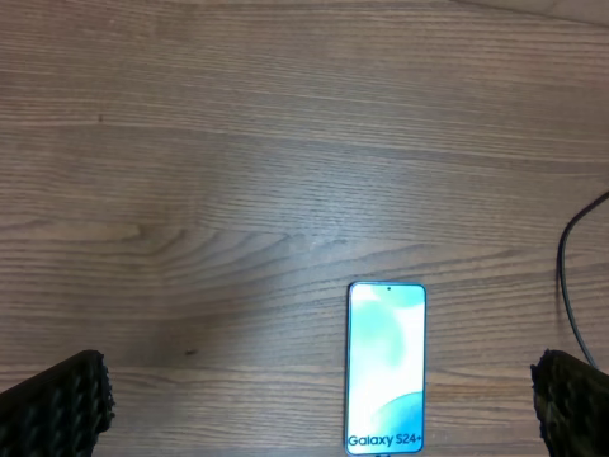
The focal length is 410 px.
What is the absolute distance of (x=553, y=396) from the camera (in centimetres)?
8.0

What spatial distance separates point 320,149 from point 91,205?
209 millimetres

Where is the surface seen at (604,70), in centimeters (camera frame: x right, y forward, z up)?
(33.0, 44.5, 17.4)

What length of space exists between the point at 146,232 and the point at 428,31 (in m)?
0.338

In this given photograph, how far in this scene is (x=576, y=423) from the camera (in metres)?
0.074

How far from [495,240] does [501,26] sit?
227mm

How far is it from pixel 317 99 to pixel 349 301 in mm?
193

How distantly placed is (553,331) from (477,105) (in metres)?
0.245

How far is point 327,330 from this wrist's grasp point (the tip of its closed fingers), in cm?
29.3

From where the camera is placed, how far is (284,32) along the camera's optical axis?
393 mm

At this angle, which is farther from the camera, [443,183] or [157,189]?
[443,183]

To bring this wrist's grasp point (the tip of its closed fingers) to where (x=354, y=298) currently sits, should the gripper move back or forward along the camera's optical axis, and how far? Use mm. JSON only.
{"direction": "forward", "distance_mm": 284}

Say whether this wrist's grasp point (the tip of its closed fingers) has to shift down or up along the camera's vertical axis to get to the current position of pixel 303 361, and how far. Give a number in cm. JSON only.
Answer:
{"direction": "down", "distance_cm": 8.7}

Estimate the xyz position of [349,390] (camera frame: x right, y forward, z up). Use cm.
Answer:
(4.1, 37.4, -14.7)

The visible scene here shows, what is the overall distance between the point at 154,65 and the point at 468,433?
0.456 metres

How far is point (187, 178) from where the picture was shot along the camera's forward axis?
37.1cm

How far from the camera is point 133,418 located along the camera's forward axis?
35.2 cm

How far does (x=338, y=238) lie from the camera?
0.388 m

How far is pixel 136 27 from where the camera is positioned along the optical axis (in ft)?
1.223

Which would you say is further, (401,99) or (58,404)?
(401,99)

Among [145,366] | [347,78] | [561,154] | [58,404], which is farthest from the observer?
[561,154]

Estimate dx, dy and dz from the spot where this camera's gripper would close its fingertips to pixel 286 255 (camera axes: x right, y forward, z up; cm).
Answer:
(-1.7, 28.5, 0.9)

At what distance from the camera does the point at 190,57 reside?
0.378 meters

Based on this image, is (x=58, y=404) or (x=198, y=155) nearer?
(x=58, y=404)

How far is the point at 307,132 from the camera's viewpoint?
39.0 centimetres

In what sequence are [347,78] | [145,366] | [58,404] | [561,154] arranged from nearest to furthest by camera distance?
1. [58,404]
2. [145,366]
3. [347,78]
4. [561,154]

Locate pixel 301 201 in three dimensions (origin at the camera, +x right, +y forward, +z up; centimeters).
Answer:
(-0.3, 38.5, 2.5)
